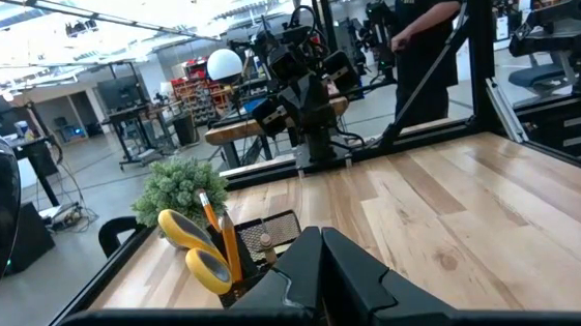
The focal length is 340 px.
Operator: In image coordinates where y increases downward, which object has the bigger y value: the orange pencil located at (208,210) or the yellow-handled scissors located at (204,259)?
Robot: The yellow-handled scissors
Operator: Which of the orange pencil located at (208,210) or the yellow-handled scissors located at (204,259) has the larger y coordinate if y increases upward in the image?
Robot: The orange pencil
